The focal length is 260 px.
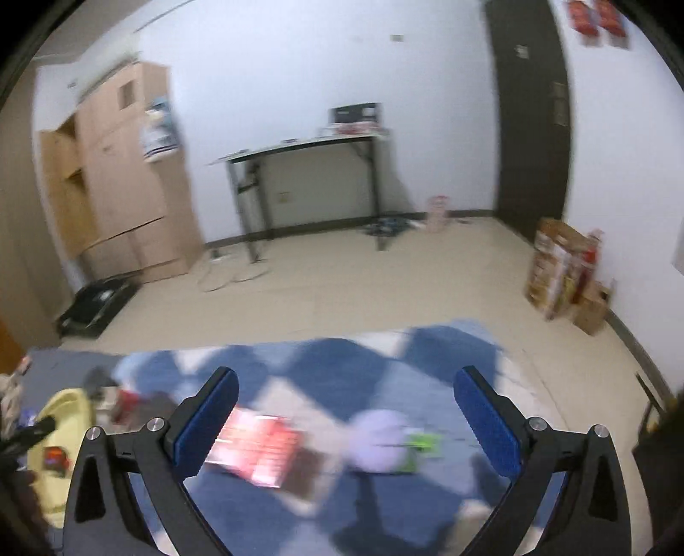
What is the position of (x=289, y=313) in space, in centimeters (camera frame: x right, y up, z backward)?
(-25.2, -10.4, -132.7)

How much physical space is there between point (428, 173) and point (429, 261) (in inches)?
32.22

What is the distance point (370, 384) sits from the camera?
32.8 centimetres

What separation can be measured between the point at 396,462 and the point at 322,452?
83 millimetres

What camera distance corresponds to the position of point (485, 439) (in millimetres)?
77

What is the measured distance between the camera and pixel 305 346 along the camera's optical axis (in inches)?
15.67

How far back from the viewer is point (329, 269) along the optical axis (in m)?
1.637

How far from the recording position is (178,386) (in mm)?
371

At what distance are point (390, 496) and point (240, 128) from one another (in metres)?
2.156

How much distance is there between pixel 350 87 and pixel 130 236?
1935mm

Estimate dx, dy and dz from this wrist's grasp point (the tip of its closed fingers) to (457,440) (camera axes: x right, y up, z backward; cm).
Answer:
(12.7, -12.5, -11.3)

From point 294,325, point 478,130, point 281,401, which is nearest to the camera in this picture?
point 281,401

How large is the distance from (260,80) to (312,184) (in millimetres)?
947

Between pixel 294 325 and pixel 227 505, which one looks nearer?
pixel 227 505

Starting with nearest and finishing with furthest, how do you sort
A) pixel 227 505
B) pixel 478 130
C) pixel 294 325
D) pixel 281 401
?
pixel 227 505, pixel 281 401, pixel 294 325, pixel 478 130

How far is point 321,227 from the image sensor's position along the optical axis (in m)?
2.139

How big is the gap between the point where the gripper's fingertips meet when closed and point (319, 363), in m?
0.249

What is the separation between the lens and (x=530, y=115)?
3.854ft

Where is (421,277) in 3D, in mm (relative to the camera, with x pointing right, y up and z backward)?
(455, 85, -1459)

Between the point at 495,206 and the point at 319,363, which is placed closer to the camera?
the point at 319,363

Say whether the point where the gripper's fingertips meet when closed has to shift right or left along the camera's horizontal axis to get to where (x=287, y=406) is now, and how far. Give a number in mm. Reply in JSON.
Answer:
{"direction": "left", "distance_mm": 68}

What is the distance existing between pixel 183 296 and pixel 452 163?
220.2 cm

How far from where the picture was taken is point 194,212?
1913mm

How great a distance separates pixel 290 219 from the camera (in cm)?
209.9

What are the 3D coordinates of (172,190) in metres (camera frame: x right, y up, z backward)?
(-1.223, 0.745, -1.579)

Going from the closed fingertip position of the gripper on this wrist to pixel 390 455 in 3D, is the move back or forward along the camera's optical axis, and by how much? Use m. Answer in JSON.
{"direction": "forward", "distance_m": 0.115}

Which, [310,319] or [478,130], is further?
[478,130]
